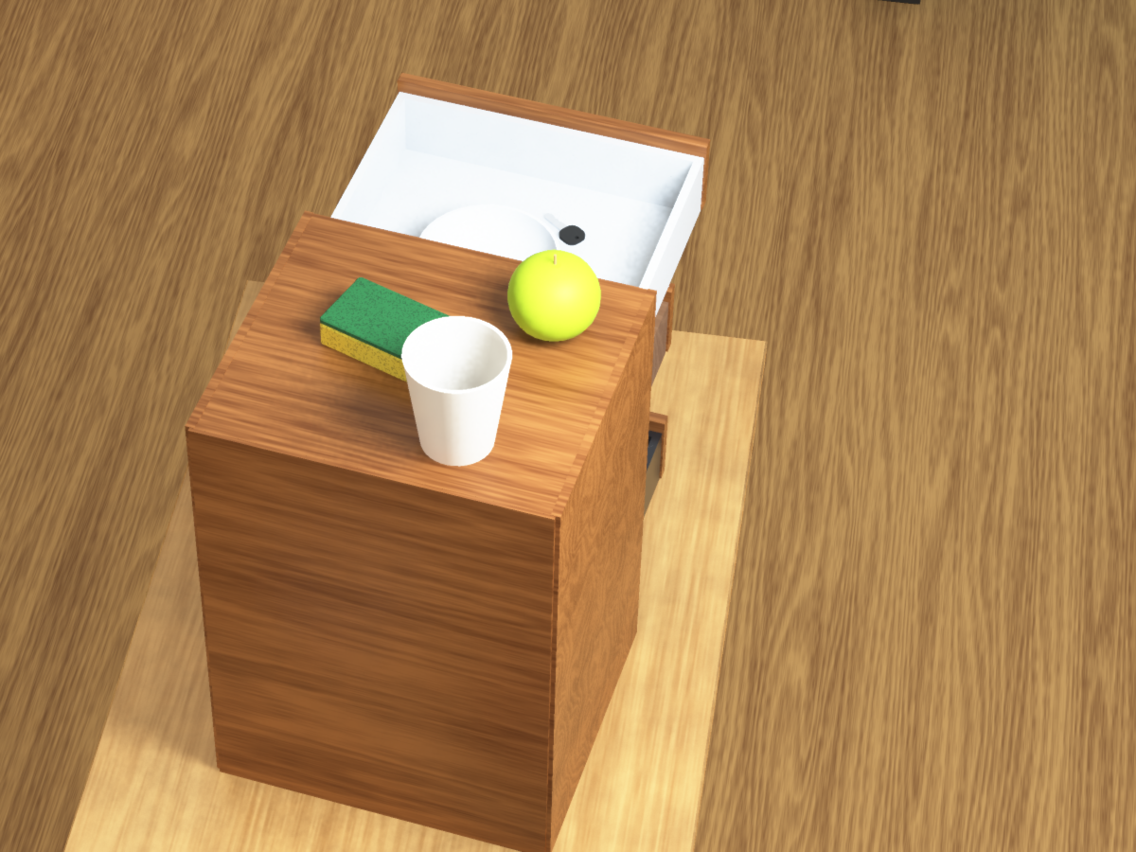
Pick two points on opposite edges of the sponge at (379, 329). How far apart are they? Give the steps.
Actual size ~ 6.9 cm
Edge pixels: (364, 363), (396, 293)
Apparent size = sqrt((396 - 364)**2 + (363 - 293)**2) = 77 px
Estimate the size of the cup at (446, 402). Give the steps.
Actual size ~ 12.0 cm
Edge pixels: (435, 460), (464, 317)
Apparent size = sqrt((464 - 435)**2 + (460 - 317)**2) = 146 px
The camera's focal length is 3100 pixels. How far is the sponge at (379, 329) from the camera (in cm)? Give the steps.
Depth = focal length * actual size / apparent size = 3100 * 6.9 / 77 = 277.8 cm
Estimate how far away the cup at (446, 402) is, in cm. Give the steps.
Depth = focal length * actual size / apparent size = 3100 * 12.0 / 146 = 254.8 cm
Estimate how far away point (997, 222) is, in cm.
460.6
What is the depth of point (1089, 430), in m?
4.308
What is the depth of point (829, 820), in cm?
382.6
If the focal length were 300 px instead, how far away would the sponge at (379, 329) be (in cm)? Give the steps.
Depth = focal length * actual size / apparent size = 300 * 6.9 / 77 = 26.9 cm
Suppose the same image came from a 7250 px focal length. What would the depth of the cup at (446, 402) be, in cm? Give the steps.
Depth = focal length * actual size / apparent size = 7250 * 12.0 / 146 = 595.9 cm
